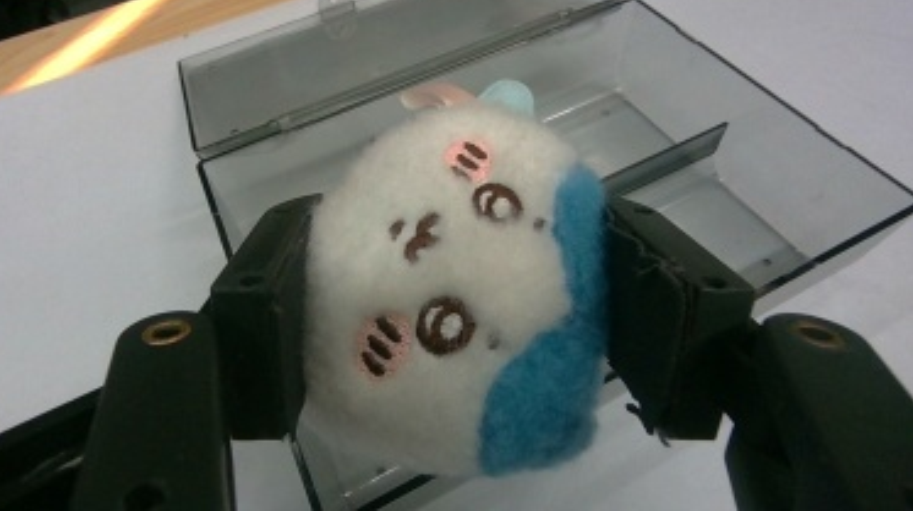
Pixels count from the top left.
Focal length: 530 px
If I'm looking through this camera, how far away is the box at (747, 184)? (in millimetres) Roughly 198 millimetres from the viewpoint.
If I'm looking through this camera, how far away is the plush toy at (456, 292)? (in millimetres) Roughly 71 millimetres from the viewpoint.
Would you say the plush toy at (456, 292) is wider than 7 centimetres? No.
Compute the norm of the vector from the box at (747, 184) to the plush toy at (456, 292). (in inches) The distance is about 7.0 inches.
